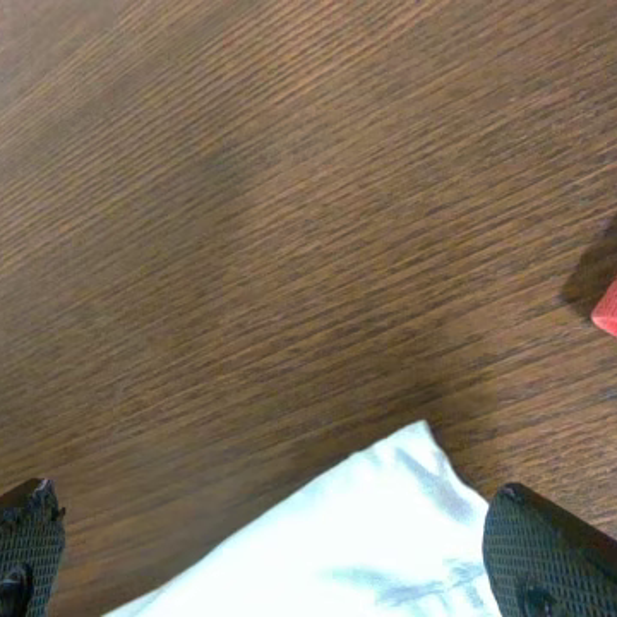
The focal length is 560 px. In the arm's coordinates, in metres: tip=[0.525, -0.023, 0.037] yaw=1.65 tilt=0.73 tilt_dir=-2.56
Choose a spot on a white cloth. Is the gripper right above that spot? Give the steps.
White cloth: pixel (364, 547)
Spot straight below the gripper: (342, 484)
Gap right in the picture ≈ 0.005 m
Gap up in the picture ≈ -0.014 m
Picture right, in the arm's axes = (cos(yaw), sin(yaw)) = (cos(1.65), sin(1.65)) = (-0.079, 0.997)
Picture up, in the arm's axes = (-sin(yaw), cos(yaw)) = (-0.997, -0.079)
Move = gap right * picture right + gap up * picture up = 0.005 * (-0.079, 0.997) + (-0.014) * (-0.997, -0.079) = (0.014, 0.006) m
Goal = tip + move = (0.525, -0.023) + (0.014, 0.006) = (0.539, -0.017) m
Length of the move = sqrt(0.014^2 + 0.006^2) = 0.015 m
Lined up (within 0.02 m)? 0.015 < 0.02, so yes
